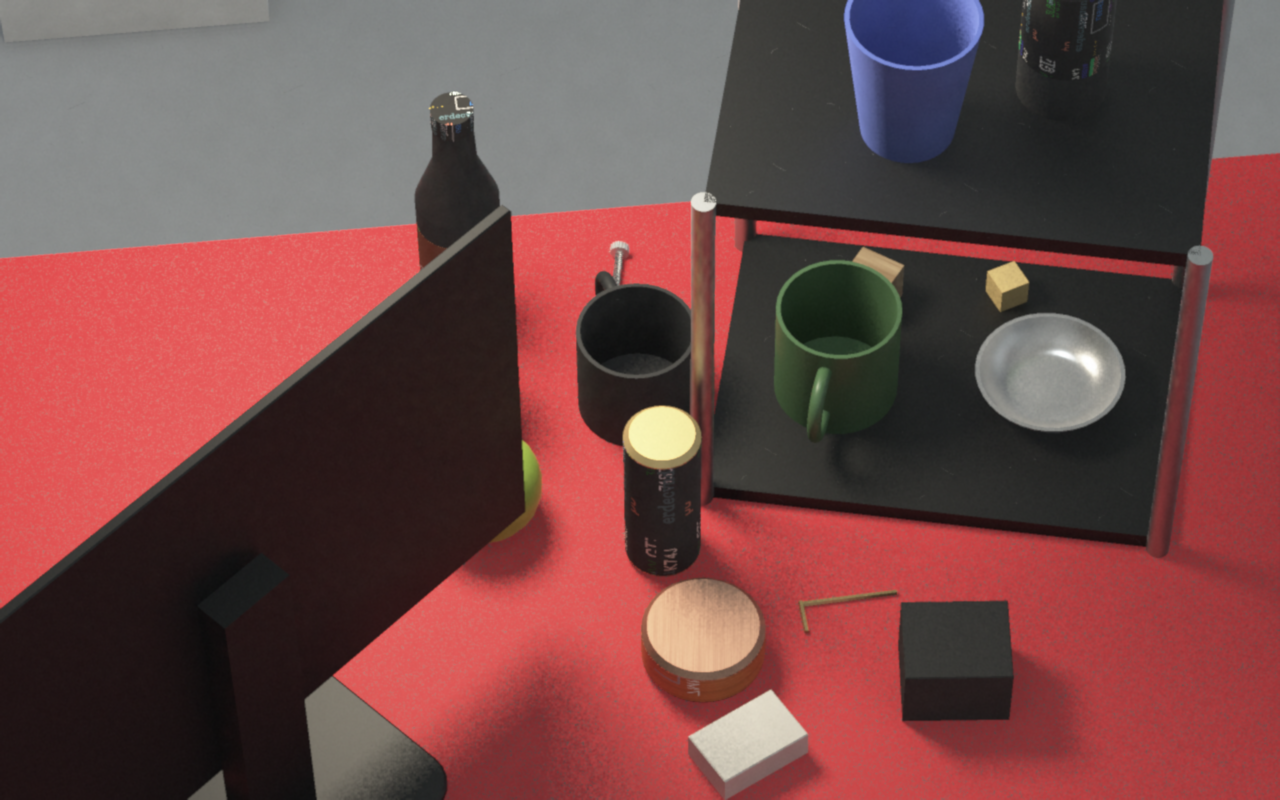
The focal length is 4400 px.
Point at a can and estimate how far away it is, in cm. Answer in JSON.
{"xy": [662, 490], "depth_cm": 298.0}
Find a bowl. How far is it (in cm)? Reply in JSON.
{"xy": [1050, 372], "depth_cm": 315.0}
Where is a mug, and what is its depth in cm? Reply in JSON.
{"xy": [837, 347], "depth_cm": 316.6}
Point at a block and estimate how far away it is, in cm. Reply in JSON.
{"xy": [1007, 286], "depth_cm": 317.5}
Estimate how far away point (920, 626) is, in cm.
297.4
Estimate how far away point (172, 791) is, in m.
2.828
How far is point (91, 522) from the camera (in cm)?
309.7
